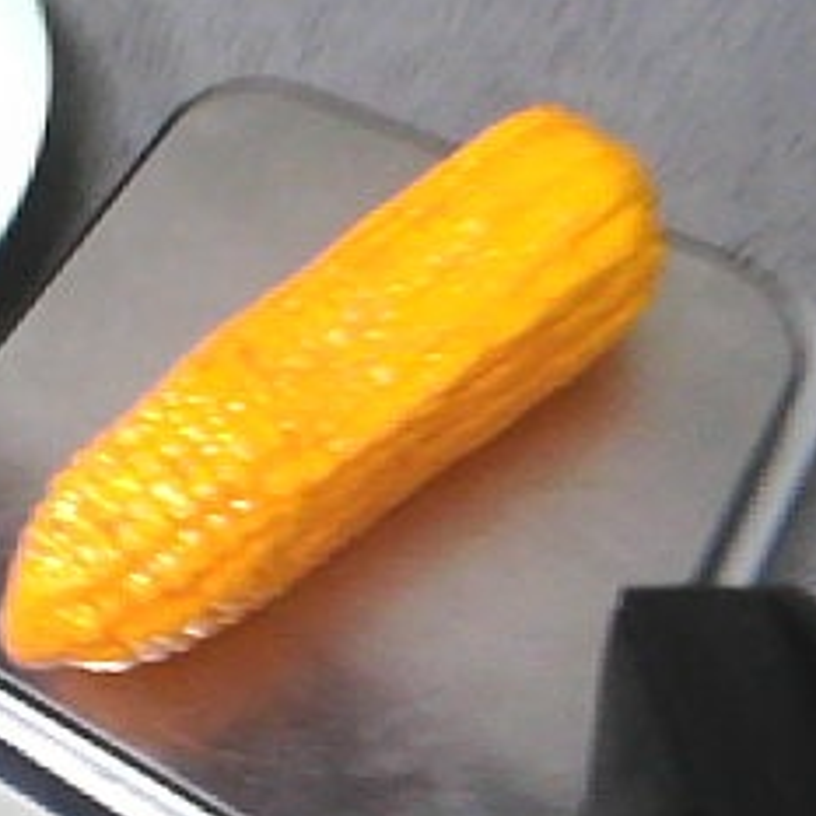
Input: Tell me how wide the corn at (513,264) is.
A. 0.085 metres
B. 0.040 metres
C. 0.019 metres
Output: B. 0.040 metres
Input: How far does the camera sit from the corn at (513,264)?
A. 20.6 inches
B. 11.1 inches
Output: B. 11.1 inches
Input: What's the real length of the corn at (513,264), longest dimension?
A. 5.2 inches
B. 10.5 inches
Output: A. 5.2 inches
